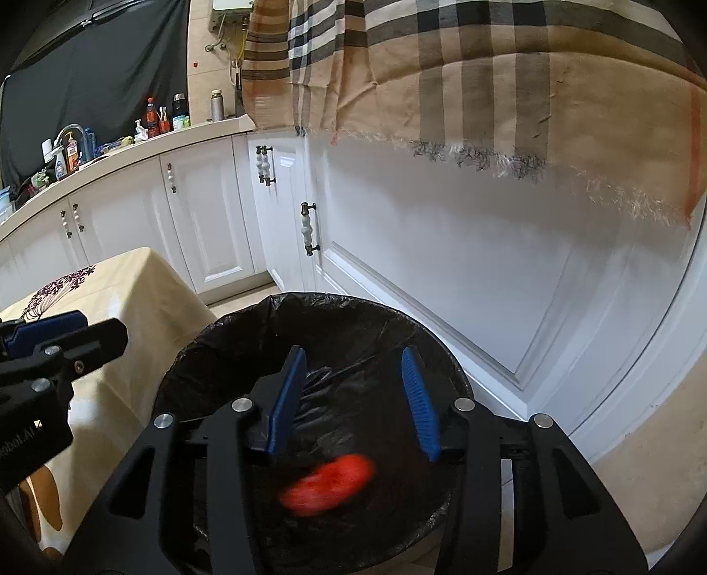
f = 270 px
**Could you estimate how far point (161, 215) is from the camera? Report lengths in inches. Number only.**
32.8

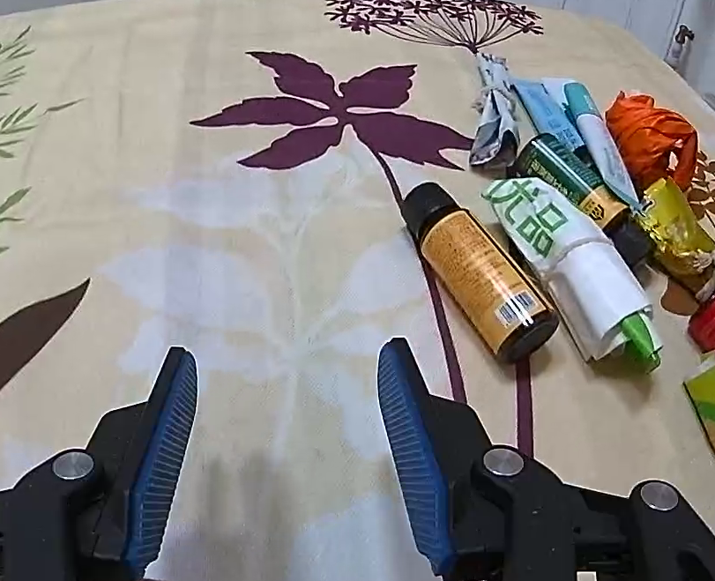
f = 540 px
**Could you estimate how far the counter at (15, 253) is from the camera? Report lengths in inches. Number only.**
7.0

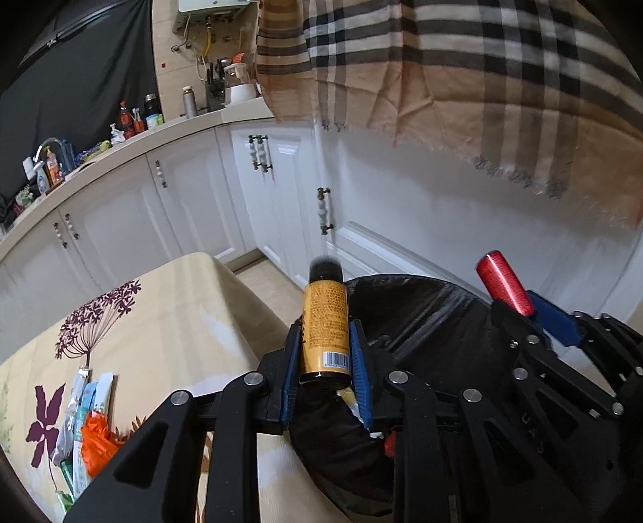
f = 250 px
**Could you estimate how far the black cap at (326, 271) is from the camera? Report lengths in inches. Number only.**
5.2

